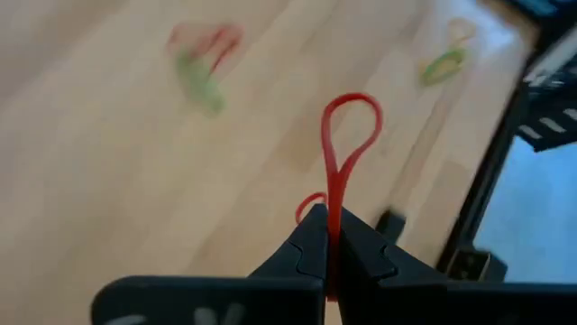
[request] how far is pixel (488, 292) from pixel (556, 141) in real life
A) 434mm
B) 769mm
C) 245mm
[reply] B)
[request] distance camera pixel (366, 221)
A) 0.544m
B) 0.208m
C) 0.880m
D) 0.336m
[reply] D)
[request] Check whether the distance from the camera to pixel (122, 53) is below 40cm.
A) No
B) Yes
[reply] B)
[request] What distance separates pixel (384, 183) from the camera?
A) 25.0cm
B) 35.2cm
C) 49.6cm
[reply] B)
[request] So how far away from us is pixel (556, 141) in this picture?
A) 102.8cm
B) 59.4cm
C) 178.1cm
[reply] B)
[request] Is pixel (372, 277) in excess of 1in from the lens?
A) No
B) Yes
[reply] B)
